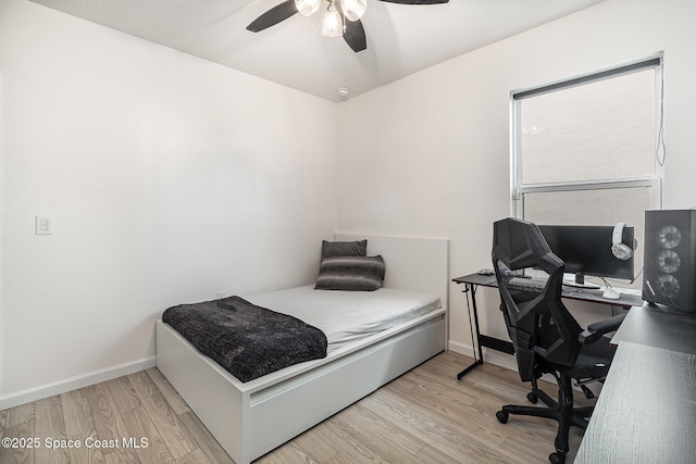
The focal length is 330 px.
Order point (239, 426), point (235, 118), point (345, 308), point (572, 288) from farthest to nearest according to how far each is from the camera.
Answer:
point (235, 118) → point (345, 308) → point (572, 288) → point (239, 426)

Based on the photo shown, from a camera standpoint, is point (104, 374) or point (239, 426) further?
point (104, 374)

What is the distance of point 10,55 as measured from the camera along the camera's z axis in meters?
2.04

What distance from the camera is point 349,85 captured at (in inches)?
135

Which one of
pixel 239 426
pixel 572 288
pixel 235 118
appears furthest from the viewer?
pixel 235 118

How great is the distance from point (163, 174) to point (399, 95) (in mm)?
2306

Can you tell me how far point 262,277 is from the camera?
3262 millimetres

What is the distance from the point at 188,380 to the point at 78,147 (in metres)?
1.78

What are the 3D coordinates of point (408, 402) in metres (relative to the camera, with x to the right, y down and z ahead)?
(0.39, 1.12, 2.13)

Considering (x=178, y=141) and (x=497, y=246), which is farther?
(x=178, y=141)

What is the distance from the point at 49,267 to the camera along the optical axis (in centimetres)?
219

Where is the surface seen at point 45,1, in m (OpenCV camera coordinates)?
(-1.93, -1.47, 2.09)

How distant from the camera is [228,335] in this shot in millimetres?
1902

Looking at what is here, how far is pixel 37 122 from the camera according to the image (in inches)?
84.0

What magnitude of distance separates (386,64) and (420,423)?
2847 millimetres

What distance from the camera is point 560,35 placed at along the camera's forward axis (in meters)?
2.32

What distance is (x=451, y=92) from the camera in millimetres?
2908

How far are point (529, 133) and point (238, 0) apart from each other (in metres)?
2.32

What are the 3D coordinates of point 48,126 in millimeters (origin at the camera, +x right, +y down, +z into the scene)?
(-1989, -700, 2170)

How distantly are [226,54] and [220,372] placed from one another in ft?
8.23

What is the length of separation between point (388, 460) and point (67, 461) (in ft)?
5.21

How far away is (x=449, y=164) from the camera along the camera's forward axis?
295cm

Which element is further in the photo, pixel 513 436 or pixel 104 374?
pixel 104 374
